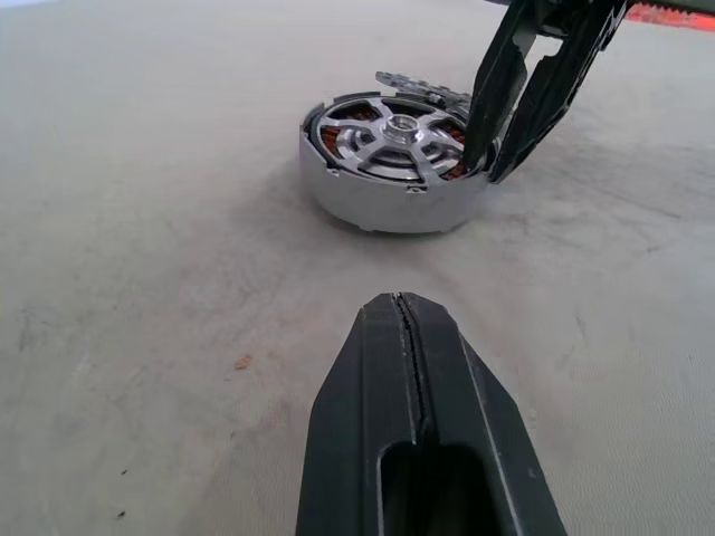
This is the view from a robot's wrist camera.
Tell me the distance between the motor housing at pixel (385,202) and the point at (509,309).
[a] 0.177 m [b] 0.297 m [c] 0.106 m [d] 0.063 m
d
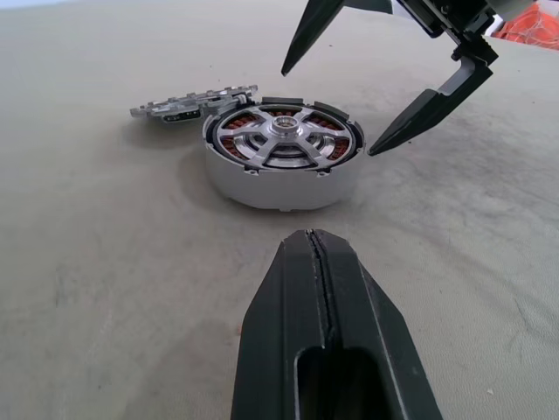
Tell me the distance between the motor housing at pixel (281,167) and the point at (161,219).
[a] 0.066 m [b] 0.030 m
a
